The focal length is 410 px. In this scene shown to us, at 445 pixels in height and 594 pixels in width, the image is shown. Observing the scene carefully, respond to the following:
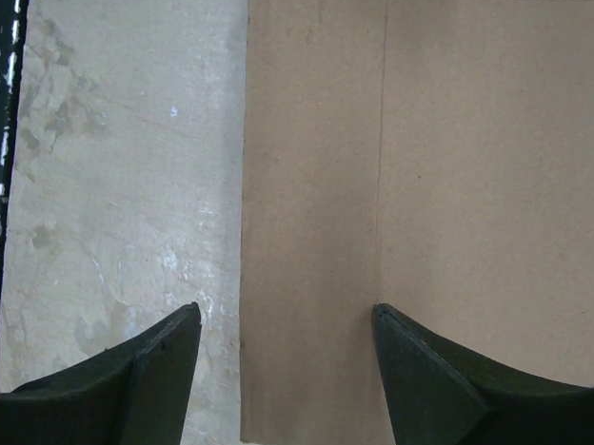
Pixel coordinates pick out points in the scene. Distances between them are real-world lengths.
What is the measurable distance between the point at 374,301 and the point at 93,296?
6.51 inches

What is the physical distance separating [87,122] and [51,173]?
37mm

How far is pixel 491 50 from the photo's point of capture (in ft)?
0.509

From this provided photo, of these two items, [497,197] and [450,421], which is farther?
[497,197]

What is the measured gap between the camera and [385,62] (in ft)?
0.518

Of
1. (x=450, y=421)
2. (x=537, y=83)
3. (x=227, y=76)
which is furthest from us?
(x=227, y=76)

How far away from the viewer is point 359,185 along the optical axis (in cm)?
15.8

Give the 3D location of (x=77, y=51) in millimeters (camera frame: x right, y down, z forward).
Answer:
(-125, -98, 234)

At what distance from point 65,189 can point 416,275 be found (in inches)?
7.85

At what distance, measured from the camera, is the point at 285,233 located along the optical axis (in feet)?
0.523

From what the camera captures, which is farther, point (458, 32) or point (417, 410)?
point (458, 32)

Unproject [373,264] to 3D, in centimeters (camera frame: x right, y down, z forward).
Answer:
(2.9, 1.6, 15.8)

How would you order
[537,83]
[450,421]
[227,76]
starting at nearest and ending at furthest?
[450,421], [537,83], [227,76]

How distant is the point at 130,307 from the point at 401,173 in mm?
166

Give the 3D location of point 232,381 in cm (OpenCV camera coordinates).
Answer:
(-3.5, 8.7, 22.3)

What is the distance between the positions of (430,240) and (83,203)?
19.0cm

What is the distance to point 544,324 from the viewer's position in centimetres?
15.6

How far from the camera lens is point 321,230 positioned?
0.521 feet

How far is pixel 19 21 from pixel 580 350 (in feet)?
1.067

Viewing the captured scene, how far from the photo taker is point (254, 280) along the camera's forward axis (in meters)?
0.160

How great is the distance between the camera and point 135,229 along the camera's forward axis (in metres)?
0.230

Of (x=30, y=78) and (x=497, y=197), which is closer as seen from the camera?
(x=497, y=197)

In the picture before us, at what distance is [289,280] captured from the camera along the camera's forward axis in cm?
15.9
